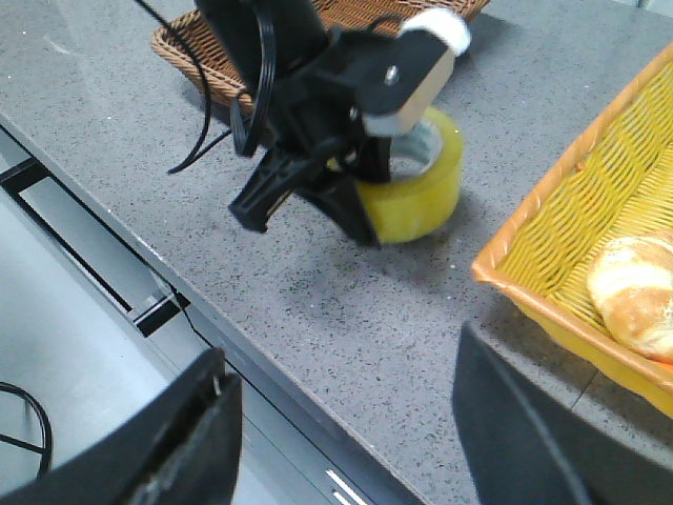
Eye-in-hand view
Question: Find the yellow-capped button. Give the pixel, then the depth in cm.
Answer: I can't spot any yellow-capped button.

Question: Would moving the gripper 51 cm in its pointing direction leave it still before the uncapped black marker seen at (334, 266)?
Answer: I don't see the uncapped black marker anywhere in the frame.

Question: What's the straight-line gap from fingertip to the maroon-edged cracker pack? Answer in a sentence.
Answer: I can't answer that: there isn't a maroon-edged cracker pack in the photo.

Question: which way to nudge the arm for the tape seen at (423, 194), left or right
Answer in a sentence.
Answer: To reach the tape seen at (423, 194), the hand has to go right.

